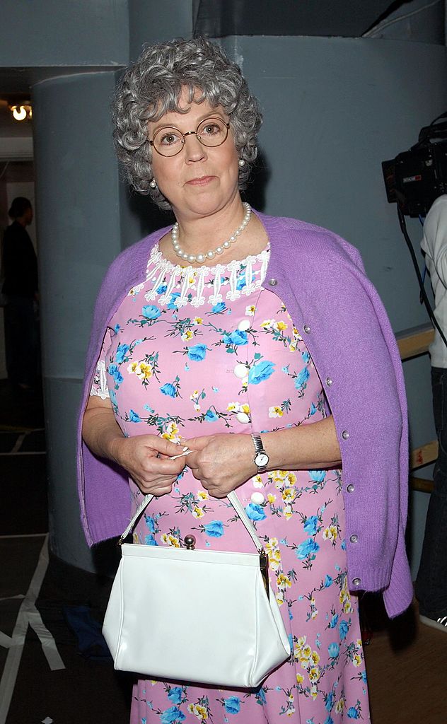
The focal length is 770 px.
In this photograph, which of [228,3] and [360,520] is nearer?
[360,520]

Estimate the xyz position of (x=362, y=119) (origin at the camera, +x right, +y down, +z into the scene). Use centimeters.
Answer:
(53, -93, 296)

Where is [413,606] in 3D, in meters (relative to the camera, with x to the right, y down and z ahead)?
(0.82, 1.06, 3.34)

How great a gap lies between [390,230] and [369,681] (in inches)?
68.3

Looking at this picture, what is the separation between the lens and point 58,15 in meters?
3.11

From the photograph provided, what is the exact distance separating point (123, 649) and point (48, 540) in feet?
8.98

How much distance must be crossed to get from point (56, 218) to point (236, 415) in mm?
2272

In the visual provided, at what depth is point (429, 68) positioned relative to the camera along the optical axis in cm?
313

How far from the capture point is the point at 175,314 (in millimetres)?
1583

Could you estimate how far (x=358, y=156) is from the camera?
2982 mm

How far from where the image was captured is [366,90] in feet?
9.65

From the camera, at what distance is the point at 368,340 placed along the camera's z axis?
4.88 ft

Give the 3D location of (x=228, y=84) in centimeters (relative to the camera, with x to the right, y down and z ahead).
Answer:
(1, -57, 158)

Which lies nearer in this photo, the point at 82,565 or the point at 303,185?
the point at 303,185

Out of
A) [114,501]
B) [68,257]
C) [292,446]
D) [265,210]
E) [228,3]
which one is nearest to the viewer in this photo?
[292,446]

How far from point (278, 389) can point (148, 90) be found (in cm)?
67

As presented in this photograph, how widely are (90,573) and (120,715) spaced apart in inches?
41.4

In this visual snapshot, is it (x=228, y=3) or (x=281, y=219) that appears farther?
(x=228, y=3)

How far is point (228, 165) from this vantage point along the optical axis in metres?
1.60

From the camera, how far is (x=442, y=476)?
295 cm

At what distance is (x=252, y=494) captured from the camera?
1.53 m

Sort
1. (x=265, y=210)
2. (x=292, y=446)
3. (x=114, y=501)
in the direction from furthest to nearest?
(x=265, y=210) → (x=114, y=501) → (x=292, y=446)

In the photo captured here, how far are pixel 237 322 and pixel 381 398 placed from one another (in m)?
0.31
